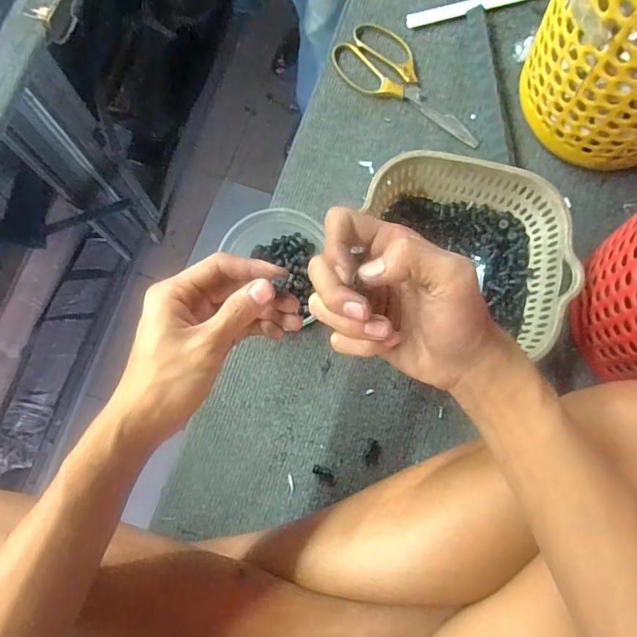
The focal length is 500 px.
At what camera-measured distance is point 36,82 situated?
84.1 cm

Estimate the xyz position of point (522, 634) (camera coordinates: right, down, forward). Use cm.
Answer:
(13.4, 20.8, 32.8)

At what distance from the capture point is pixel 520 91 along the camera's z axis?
556 millimetres

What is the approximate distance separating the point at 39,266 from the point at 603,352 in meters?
1.33

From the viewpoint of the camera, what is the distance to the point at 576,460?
0.929ft

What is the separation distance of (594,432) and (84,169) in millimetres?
1053

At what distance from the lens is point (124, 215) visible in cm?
124.6

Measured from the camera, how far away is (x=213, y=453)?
1.615 ft

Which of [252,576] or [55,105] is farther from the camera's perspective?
[55,105]

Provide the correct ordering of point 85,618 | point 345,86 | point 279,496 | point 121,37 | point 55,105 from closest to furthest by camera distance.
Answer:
point 85,618 < point 279,496 < point 345,86 < point 55,105 < point 121,37

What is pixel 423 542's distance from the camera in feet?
1.20

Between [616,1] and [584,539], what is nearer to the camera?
[584,539]

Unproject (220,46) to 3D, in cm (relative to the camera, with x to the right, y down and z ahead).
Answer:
(-29.3, -80.8, 147.7)

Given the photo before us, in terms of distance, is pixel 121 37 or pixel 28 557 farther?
pixel 121 37

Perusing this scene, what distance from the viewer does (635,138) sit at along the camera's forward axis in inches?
18.82

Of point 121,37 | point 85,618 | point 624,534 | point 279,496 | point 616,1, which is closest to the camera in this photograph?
point 624,534

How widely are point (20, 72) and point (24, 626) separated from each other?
2.301 ft

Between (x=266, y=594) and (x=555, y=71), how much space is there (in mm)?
534

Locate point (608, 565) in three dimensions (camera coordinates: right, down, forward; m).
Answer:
(0.155, 0.132, 0.265)

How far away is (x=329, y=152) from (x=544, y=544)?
1.420ft

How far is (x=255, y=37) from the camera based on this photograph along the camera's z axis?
152.7cm

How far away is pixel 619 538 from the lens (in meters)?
0.27

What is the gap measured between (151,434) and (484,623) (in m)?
0.26
